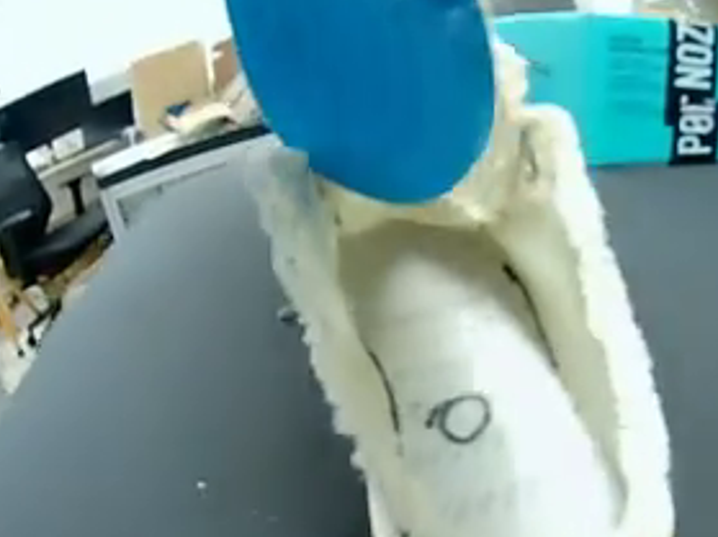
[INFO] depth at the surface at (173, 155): 136.1 cm
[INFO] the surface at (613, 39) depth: 39.6 cm
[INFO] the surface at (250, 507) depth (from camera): 17.3 cm
